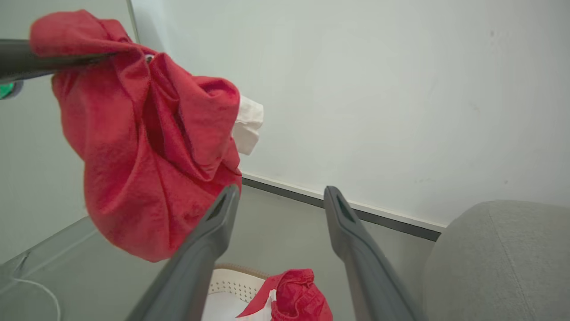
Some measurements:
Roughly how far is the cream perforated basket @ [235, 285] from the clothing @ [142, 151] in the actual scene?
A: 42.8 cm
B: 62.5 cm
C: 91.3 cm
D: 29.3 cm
A: 42.8 cm
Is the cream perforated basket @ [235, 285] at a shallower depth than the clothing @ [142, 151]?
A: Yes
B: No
B: No
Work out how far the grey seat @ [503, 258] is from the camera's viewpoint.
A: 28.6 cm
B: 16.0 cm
A: 28.6 cm
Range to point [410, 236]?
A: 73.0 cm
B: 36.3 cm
A: 73.0 cm
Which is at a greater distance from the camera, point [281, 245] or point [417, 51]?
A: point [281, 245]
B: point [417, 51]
A: point [281, 245]
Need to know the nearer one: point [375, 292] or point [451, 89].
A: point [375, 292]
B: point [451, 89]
A: point [375, 292]
